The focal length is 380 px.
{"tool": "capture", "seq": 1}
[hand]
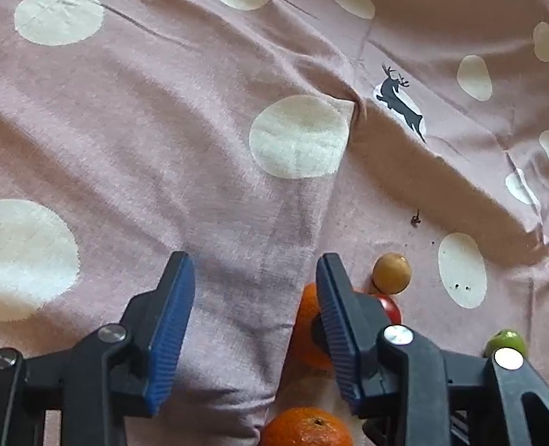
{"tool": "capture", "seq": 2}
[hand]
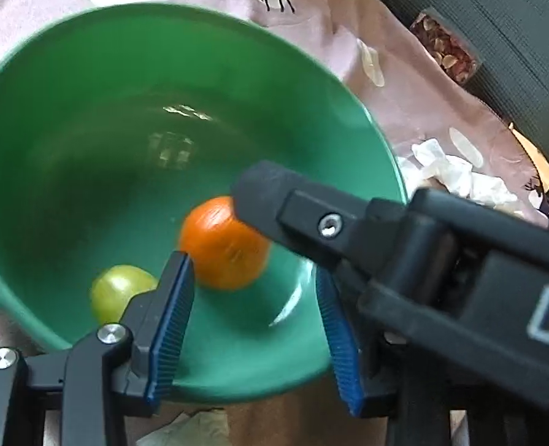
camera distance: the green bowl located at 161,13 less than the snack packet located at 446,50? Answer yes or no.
Yes.
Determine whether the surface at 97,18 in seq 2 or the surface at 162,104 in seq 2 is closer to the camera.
surface at 97,18 in seq 2
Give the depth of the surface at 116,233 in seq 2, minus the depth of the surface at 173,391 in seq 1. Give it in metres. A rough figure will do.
0.05
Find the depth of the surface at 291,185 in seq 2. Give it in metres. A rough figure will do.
0.09
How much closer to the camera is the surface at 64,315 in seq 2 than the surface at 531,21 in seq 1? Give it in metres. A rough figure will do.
0.29
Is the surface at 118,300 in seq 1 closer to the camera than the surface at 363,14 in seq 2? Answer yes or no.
Yes.
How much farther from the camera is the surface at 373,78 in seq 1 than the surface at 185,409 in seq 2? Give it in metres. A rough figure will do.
0.19
